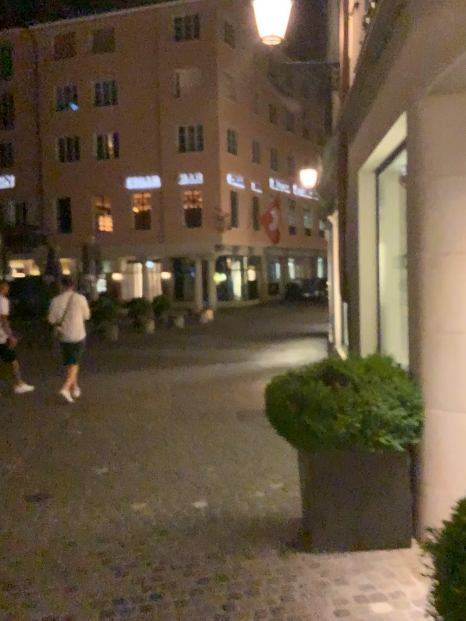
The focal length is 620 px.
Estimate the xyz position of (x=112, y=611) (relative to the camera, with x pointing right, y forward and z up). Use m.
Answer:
(-0.61, 3.20, -1.52)

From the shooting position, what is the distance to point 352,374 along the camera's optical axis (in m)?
3.75

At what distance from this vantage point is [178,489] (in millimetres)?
4929

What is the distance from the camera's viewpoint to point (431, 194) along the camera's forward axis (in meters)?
3.59

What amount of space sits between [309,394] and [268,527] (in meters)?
1.01

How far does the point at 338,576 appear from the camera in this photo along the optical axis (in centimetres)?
339

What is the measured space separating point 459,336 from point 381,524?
1214mm

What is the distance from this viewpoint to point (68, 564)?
3732 millimetres

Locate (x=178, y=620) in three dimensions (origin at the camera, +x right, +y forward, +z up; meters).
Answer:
(-0.26, 3.08, -1.50)

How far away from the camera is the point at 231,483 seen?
500 cm

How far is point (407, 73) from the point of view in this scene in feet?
11.8

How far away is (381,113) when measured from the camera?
14.6ft

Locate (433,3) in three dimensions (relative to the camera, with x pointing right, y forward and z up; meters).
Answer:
(1.01, 3.10, 1.55)

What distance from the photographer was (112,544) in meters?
3.99

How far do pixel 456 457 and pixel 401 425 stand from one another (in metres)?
0.36
